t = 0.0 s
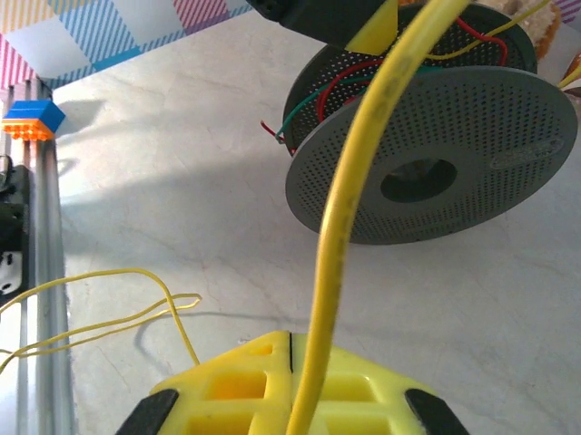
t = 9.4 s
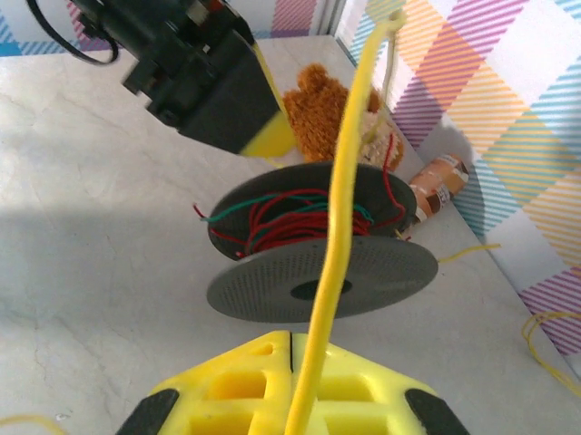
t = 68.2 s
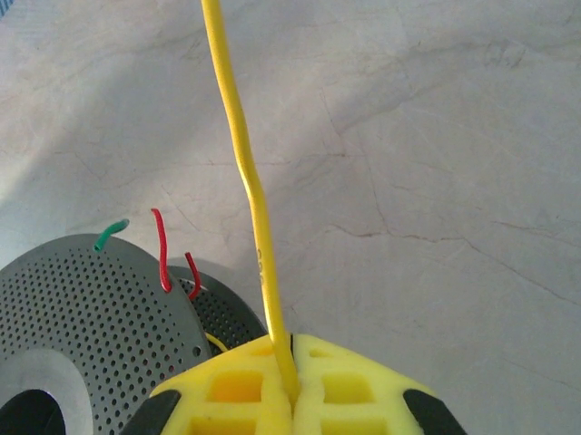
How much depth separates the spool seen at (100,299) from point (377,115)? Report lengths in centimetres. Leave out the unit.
6.1

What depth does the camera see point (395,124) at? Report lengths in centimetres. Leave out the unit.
20.9

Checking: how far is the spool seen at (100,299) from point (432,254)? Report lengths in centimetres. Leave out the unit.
15.6

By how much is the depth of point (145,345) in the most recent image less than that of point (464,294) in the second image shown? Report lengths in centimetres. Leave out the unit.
32.1

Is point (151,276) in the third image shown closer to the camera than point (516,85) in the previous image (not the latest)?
Yep

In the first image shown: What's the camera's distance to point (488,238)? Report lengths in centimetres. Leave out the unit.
33.9

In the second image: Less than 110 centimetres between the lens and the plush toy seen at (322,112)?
Yep

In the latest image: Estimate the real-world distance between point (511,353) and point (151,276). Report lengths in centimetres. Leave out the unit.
15.5

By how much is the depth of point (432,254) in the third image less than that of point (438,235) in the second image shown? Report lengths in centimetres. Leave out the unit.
32.8

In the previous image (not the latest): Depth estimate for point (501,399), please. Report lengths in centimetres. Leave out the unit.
39.7

